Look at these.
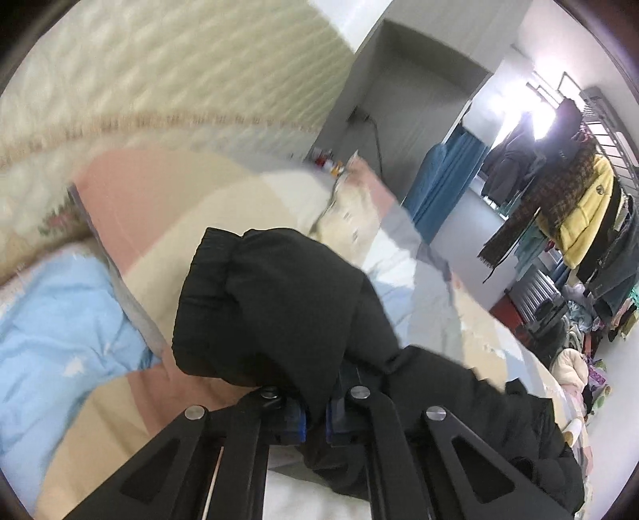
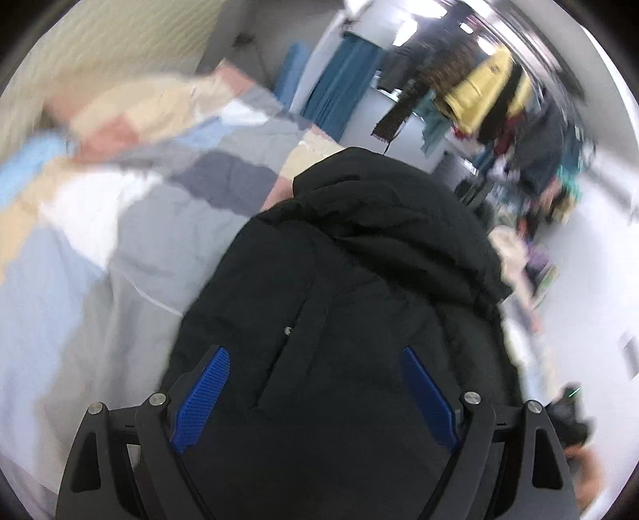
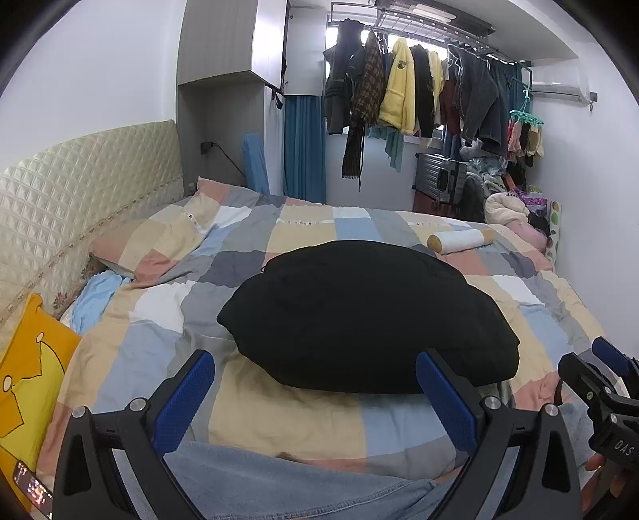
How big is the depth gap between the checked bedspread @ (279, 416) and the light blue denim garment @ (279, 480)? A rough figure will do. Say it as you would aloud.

ten centimetres

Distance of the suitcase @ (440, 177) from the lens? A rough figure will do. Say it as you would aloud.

one hundred eighty centimetres

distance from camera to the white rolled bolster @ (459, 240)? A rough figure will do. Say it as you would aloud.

eighty centimetres

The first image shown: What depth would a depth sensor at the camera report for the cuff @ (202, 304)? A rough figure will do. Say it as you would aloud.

ten centimetres

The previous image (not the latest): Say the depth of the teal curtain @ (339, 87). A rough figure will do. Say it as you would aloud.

one hundred fifty-eight centimetres

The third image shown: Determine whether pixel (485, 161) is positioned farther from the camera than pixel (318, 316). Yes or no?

yes

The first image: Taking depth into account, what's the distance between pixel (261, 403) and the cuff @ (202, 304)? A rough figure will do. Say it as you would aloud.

five centimetres

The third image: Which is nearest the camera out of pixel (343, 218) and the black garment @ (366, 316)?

the black garment @ (366, 316)

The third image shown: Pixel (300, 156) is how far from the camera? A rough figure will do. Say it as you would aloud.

two hundred fifteen centimetres

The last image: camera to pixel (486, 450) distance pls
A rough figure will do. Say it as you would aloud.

four centimetres

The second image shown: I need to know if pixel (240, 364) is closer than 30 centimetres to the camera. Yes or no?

yes

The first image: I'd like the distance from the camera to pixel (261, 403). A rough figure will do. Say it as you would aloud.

seven centimetres

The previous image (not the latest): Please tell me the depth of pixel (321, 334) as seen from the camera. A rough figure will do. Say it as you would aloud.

twenty-three centimetres

